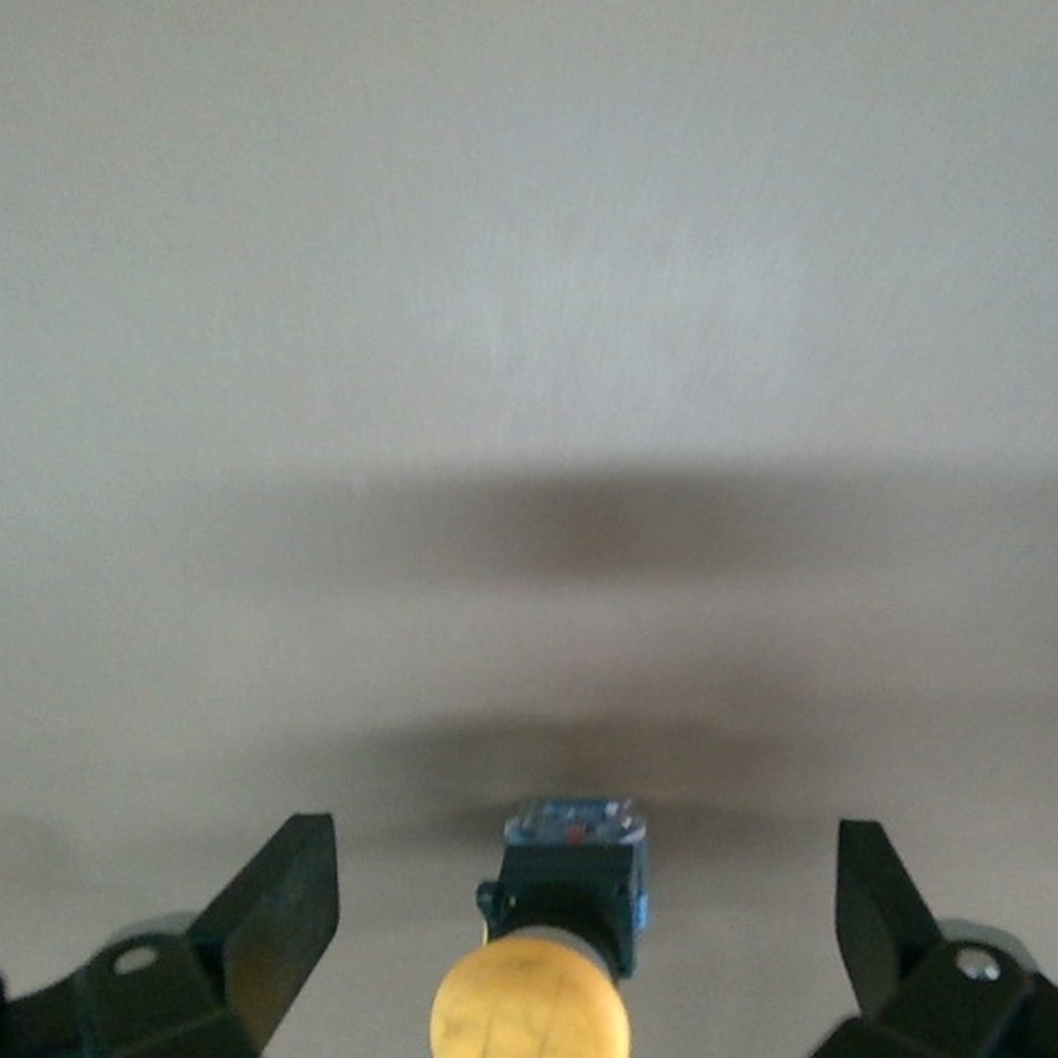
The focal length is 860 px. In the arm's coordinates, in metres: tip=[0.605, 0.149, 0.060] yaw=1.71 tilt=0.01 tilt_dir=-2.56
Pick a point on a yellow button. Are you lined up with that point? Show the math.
Yellow button: pixel (521, 997)
Going straight down, the gripper lands at: (610, 725)
Offset right in the image ~ -0.014 m
Offset up in the image ~ -0.024 m
Image right, in the arm's axes = (cos(yaw), sin(yaw)) = (cos(1.71), sin(1.71)) = (-0.139, 0.990)
Image up, in the arm's axes = (-sin(yaw), cos(yaw)) = (-0.990, -0.139)
Move = offset right * image right + offset up * image up = -0.014 * (-0.139, 0.990) + (-0.024) * (-0.990, -0.139) = (0.026, -0.011) m
New position = tip + move = (0.605, 0.149) + (0.026, -0.011) = (0.631, 0.138) m
Distance to move = sqrt(0.026**2 + (-0.011)**2) = 0.028 m
Lined up (within 0.02 m)? 0.028 >= 0.02, so no
